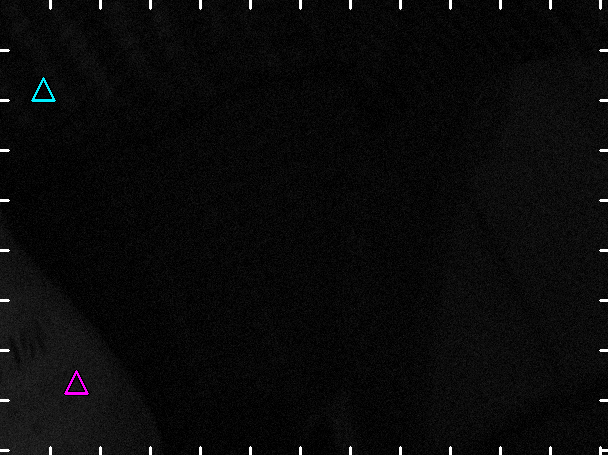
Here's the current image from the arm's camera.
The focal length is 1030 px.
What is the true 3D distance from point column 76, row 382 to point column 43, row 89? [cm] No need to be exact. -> 8
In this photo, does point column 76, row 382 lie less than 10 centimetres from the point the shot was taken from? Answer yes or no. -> No.
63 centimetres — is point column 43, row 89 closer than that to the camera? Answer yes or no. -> Yes.
